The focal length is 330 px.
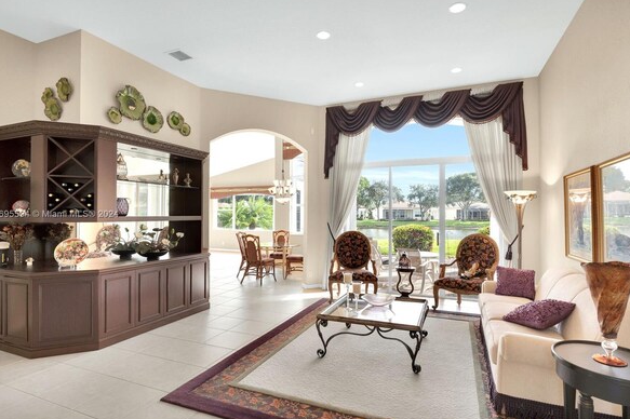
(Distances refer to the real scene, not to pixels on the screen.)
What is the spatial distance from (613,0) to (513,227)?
3.11 meters

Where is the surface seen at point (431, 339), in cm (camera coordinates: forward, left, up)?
(366, -132, -147)

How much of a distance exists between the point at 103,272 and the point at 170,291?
94cm

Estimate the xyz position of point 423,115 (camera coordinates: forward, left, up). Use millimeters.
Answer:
(5442, -1802, 1567)

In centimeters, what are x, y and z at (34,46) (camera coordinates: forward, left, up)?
(420, 343, 199)

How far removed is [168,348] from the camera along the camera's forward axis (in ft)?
11.5

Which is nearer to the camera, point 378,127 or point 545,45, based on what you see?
point 545,45

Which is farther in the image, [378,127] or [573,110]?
[378,127]

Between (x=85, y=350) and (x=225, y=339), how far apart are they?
1.35 meters

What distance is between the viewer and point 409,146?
602 cm

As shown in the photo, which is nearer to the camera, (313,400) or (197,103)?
(313,400)

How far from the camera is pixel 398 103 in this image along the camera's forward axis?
18.7 ft

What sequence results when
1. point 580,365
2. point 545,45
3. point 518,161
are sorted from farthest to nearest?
point 518,161 > point 545,45 > point 580,365

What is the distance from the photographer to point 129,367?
10.0 ft

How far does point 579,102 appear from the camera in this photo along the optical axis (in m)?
3.31

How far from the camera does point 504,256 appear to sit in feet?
17.0

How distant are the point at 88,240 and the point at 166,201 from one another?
109 centimetres

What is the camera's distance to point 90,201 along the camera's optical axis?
374 centimetres

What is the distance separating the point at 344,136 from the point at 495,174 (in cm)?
265

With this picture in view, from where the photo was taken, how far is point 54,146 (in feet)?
12.1

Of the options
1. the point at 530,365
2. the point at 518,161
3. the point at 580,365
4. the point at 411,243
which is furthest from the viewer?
the point at 411,243

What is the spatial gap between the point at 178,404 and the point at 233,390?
40 cm

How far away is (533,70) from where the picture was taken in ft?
15.3
